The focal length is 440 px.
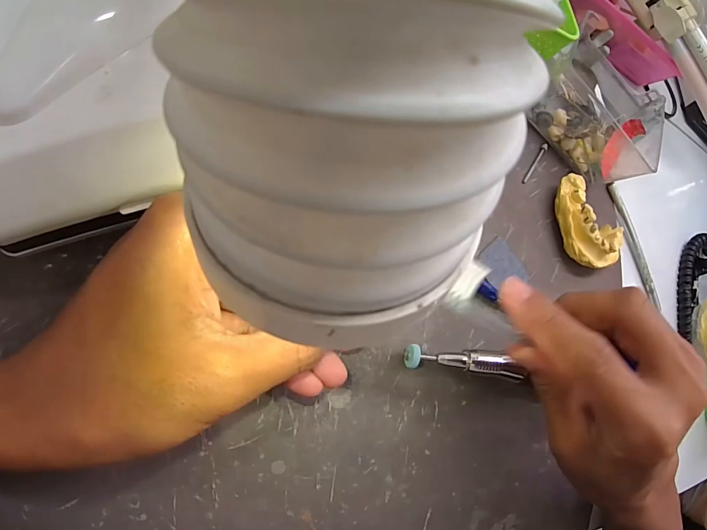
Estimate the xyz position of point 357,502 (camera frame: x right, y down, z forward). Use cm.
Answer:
(0.4, 11.7, 19.1)

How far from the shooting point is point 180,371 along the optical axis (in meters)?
0.11

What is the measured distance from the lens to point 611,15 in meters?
0.29

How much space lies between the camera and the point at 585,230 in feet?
0.81

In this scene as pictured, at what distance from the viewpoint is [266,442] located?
181mm

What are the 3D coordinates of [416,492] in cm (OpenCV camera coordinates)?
(3.4, 11.8, 20.2)

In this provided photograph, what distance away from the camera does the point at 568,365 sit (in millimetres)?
138

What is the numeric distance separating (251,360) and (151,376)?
30 mm

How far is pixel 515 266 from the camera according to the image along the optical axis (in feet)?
0.80

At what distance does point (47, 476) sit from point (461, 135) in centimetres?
20.5

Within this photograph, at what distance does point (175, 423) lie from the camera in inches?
4.25

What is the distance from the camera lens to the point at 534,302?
152 mm

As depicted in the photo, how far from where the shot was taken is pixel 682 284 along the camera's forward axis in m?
0.32

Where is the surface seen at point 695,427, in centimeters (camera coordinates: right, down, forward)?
(35.7, 16.8, 32.0)

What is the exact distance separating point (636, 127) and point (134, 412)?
336mm
